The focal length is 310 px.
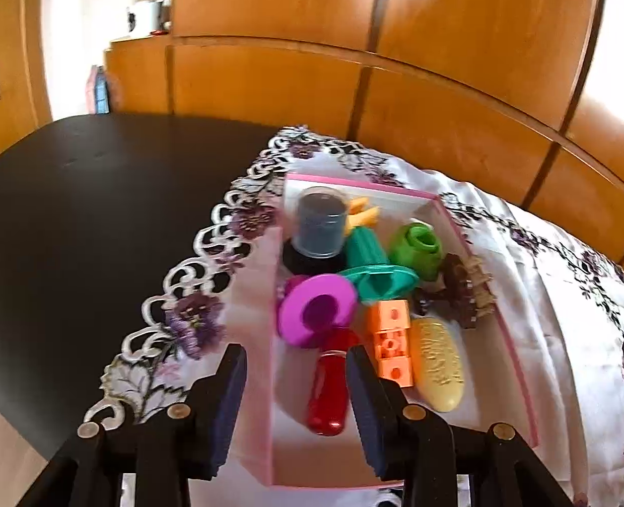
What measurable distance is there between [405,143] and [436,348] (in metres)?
0.43

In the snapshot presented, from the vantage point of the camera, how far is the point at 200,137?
0.47 m

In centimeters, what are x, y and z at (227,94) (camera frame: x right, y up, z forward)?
(-16.1, 31.7, 53.8)

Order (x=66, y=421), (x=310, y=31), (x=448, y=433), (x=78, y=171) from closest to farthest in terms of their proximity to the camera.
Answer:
(x=448, y=433), (x=66, y=421), (x=78, y=171), (x=310, y=31)

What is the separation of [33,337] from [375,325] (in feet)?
0.92

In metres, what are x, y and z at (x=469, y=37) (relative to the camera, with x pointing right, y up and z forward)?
(0.264, 0.359, 0.369)

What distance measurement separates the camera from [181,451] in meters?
0.06

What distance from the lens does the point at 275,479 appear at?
0.14 m

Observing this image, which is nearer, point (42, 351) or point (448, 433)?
point (448, 433)

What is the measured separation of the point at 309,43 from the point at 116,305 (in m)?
0.50

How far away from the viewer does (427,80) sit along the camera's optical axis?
44.5 centimetres

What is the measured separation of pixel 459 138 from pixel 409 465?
562 mm

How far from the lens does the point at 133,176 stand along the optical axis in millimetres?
366

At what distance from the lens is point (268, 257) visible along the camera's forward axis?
0.933 ft

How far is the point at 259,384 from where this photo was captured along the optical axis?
19.3 centimetres

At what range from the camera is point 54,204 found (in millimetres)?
305

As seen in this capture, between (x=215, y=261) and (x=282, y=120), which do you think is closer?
(x=215, y=261)

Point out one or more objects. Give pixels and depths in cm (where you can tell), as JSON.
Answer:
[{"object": "pink box", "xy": [488, 377], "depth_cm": 21.6}, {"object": "white floral lace-edged cloth", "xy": [564, 322]}]
